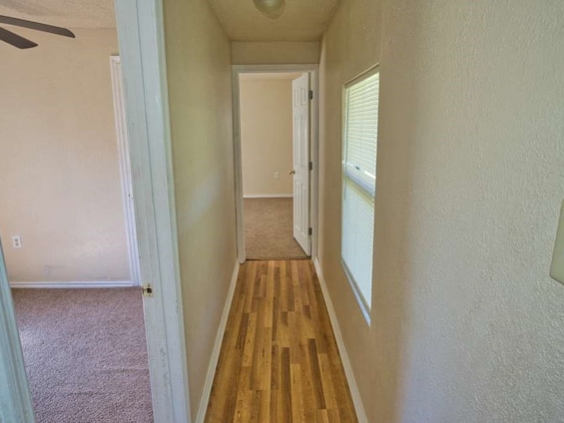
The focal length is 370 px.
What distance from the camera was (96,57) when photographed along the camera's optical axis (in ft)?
9.92

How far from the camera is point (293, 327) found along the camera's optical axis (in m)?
2.78

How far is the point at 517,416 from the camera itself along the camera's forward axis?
1.96 feet

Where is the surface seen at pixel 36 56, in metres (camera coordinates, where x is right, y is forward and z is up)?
(-2.00, 3.00, 1.26)

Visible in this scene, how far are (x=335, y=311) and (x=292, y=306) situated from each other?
519 millimetres

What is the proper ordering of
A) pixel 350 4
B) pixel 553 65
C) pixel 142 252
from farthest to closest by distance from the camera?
1. pixel 350 4
2. pixel 142 252
3. pixel 553 65

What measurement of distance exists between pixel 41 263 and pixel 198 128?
8.19ft

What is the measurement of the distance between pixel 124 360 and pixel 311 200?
7.55 feet

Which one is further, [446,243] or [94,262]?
[94,262]

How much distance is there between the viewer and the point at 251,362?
2.37 metres

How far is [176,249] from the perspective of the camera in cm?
144

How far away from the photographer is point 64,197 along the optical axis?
3.28m

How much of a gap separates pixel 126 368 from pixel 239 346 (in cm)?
72

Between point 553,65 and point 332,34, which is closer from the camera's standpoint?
point 553,65

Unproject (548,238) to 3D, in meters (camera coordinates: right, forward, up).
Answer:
(0.39, 0.52, -0.04)

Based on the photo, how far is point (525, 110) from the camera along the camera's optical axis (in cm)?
57

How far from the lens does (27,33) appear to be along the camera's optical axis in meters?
2.95

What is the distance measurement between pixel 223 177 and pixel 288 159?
14.2ft

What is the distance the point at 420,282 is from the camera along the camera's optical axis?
40.3 inches

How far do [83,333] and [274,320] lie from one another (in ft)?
4.63

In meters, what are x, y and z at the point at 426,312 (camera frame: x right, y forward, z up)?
(0.39, 0.98, -0.27)

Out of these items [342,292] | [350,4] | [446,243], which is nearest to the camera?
[446,243]
